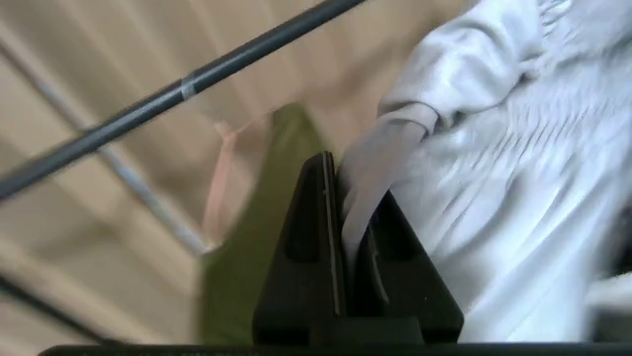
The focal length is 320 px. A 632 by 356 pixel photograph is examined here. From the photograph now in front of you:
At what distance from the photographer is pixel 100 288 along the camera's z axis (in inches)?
26.30

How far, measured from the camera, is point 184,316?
0.85 metres
